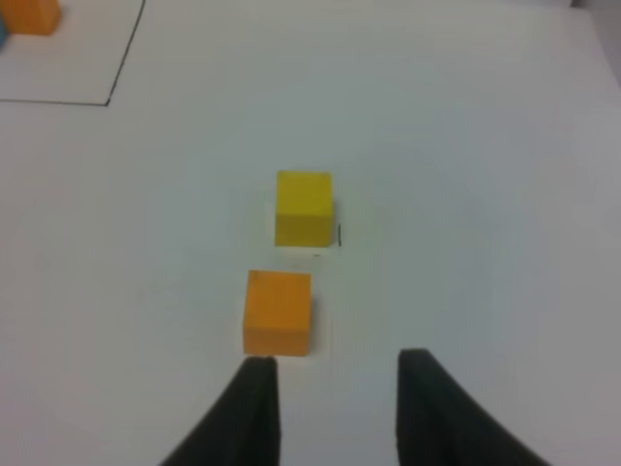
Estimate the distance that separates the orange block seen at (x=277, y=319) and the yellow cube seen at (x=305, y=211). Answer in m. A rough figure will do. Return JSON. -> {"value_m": 0.09}
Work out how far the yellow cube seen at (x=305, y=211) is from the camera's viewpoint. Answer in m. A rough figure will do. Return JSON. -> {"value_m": 0.42}
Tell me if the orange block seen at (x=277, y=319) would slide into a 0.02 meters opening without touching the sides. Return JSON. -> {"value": false}
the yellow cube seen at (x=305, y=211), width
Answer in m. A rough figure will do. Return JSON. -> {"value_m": 0.04}
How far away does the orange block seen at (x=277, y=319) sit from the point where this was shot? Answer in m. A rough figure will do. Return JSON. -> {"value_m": 0.36}
